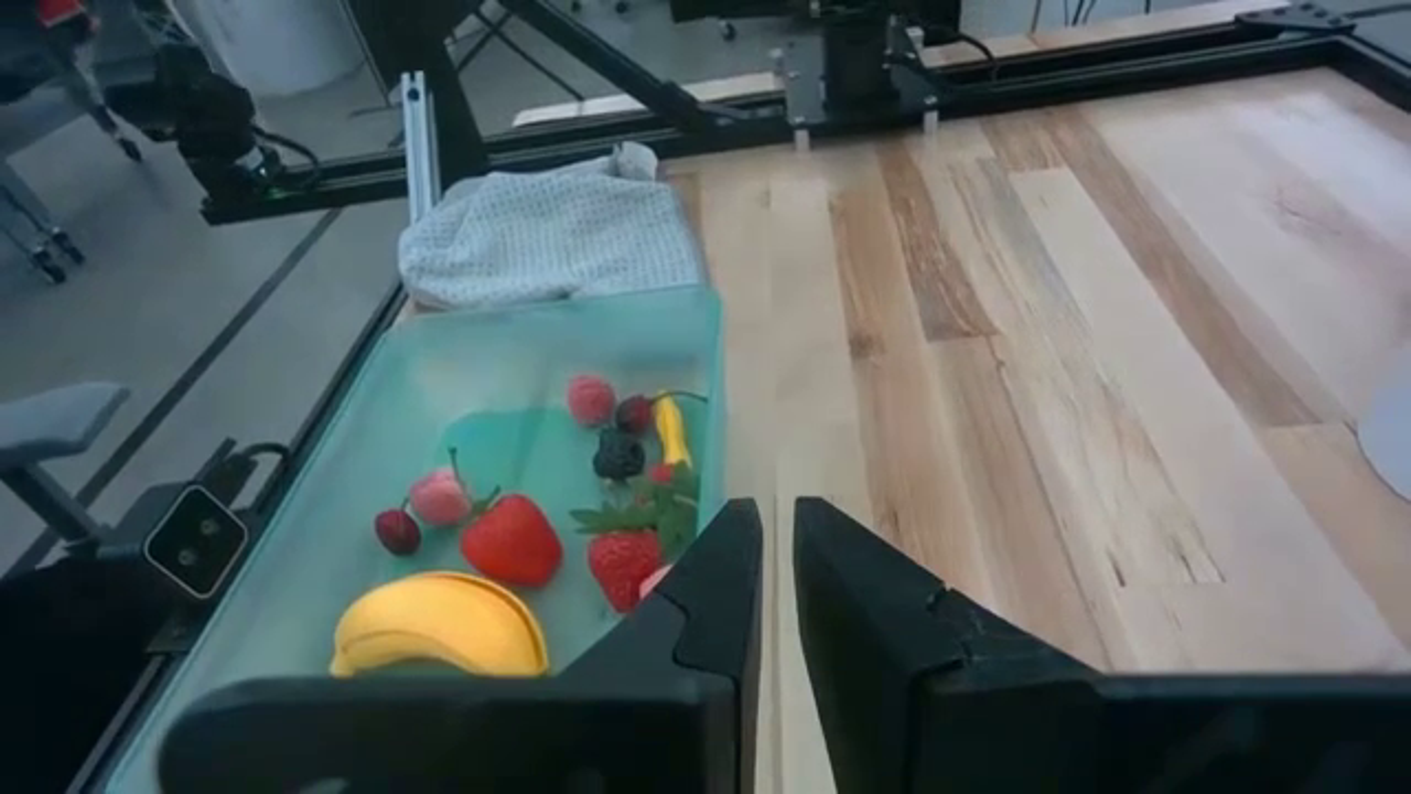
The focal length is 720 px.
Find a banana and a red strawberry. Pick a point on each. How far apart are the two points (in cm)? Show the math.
Banana: at (444, 616), depth ≈ 29.2 cm
Red strawberry: at (512, 548), depth ≈ 31.8 cm
Offset in the image plane ≈ 3.1 cm
Depth offset = 31.8 - 29.2 = 2.6 cm
Total distance = √(offset in the image plane² + depth offset²) = √(3.1² + 2.6²) = 4.0 cm
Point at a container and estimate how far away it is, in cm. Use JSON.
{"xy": [464, 378], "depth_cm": 41.7}
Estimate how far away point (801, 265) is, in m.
0.488
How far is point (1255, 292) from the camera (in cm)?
39.6
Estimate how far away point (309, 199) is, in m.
0.697
